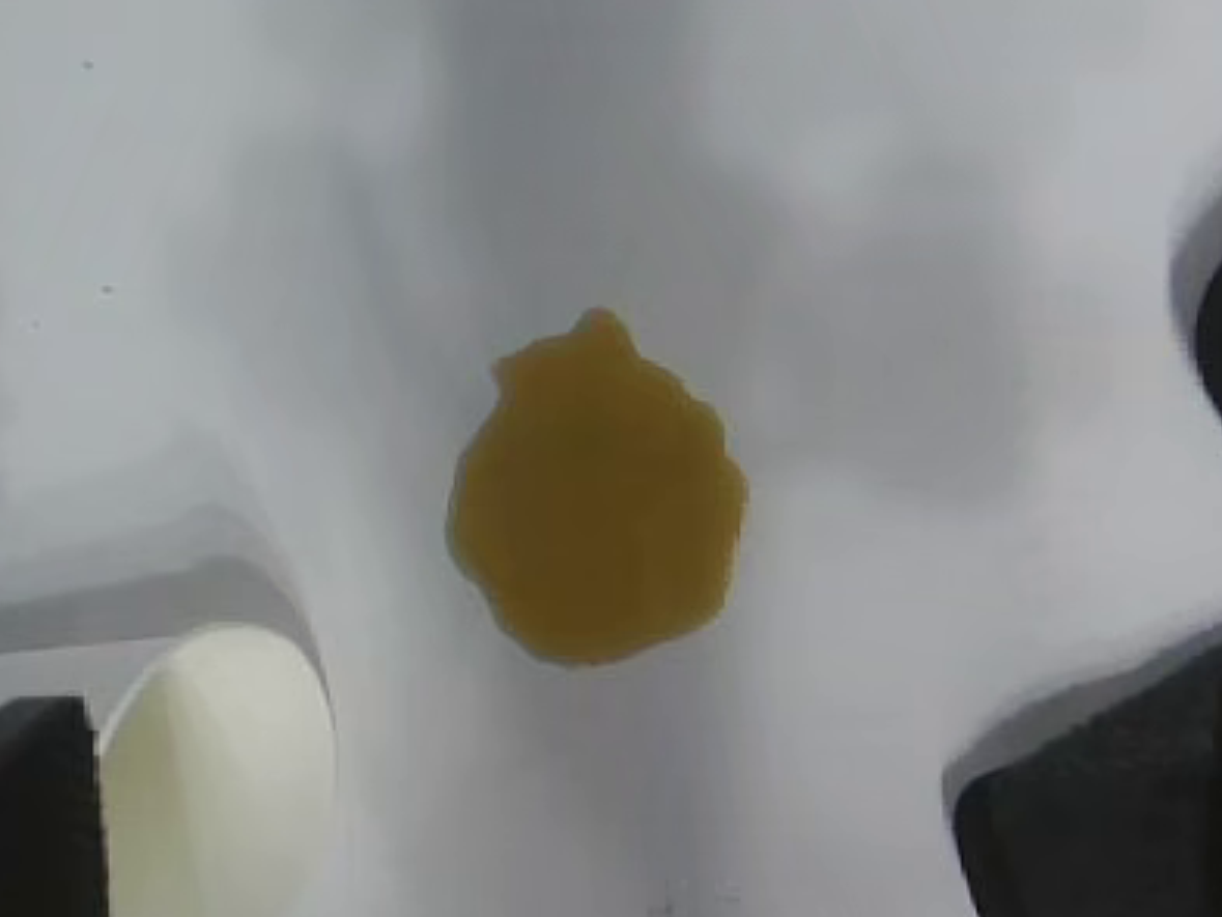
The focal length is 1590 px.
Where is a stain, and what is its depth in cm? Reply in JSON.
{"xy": [595, 495], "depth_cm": 31.6}
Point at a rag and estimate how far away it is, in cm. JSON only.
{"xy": [1108, 847], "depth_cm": 26.3}
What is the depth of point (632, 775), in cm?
31.5
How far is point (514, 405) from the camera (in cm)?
32.5
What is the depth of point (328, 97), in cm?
34.5
